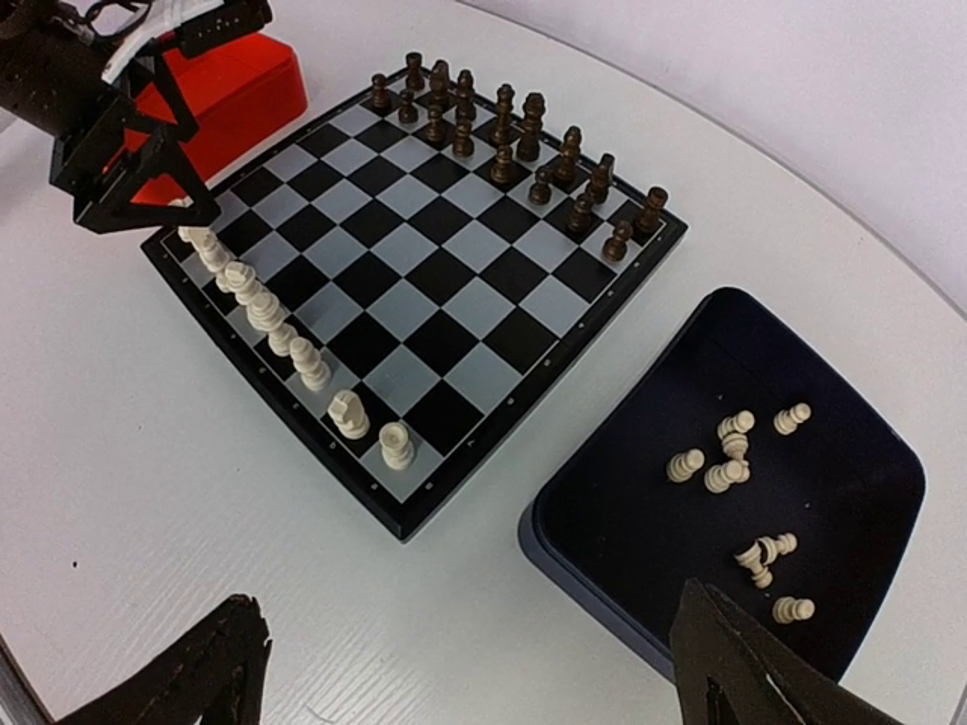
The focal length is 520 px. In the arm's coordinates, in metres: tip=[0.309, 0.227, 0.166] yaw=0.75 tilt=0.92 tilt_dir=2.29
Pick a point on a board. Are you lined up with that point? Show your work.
Board: at (447, 295)
Spot straight below the gripper: (458, 611)
Offset right in the picture ~ -0.005 m
Offset up in the picture ~ 0.178 m
Picture right, in the arm's axes = (cos(yaw), sin(yaw)) = (cos(0.75), sin(0.75)) = (0.732, 0.682)
Picture up, in the arm's axes = (-sin(yaw), cos(yaw)) = (-0.682, 0.732)
Move = offset right * picture right + offset up * picture up = -0.005 * (0.732, 0.682) + 0.178 * (-0.682, 0.732) = (-0.125, 0.127) m
Goal = tip + move = (0.309, 0.227) + (-0.125, 0.127) = (0.184, 0.354) m
Distance to move = sqrt((-0.125)**2 + 0.127**2) = 0.178 m
Lined up (within 0.02 m)? 0.178 >= 0.02, so no
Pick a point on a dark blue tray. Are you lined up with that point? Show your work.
Dark blue tray: at (620, 535)
Spot straight below the gripper: (458, 611)
Offset right in the picture ~ 0.088 m
Offset up in the picture ~ 0.037 m
Picture right, in the arm's axes = (cos(yaw), sin(yaw)) = (cos(0.75), sin(0.75)) = (0.732, 0.682)
Picture up, in the arm's axes = (-sin(yaw), cos(yaw)) = (-0.682, 0.732)
Move = offset right * picture right + offset up * picture up = 0.088 * (0.732, 0.682) + 0.037 * (-0.682, 0.732) = (0.039, 0.087) m
Goal = tip + move = (0.309, 0.227) + (0.039, 0.087) = (0.348, 0.314) m
Distance to move = sqrt(0.039**2 + 0.087**2) = 0.095 m
Lined up (within 0.02 m)? 0.095 >= 0.02, so no
